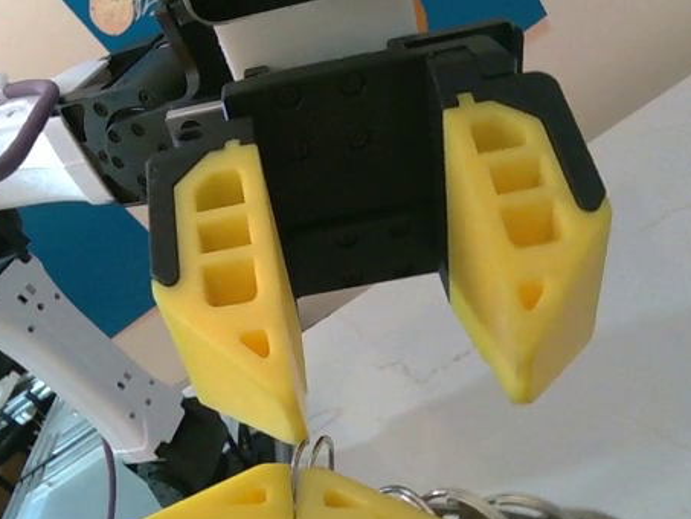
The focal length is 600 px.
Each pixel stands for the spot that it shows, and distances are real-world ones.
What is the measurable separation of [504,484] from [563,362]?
37.6 centimetres

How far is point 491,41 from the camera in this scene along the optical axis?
0.508 ft

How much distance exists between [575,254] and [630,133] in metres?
0.637

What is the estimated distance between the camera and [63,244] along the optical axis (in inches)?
30.01

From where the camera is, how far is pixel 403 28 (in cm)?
15.5

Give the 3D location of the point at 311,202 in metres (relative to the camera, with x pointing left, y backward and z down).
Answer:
(0.010, -0.168, -0.016)

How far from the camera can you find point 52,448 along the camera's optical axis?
3.309 ft

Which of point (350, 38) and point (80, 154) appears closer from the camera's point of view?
point (350, 38)

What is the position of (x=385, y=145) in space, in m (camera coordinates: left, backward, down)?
(-0.010, -0.160, -0.030)

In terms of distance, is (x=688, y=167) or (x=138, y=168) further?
(x=688, y=167)

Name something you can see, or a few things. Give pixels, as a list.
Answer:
- small wire keyring (318, 452)

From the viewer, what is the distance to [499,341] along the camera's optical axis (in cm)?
11.5

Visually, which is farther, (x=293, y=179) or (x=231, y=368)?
(x=293, y=179)

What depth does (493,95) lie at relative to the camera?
13.8 centimetres

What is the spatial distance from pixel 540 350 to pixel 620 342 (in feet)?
1.392

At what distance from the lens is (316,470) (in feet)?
0.283

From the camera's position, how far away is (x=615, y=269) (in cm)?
54.6

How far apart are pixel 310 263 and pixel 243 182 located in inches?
2.04
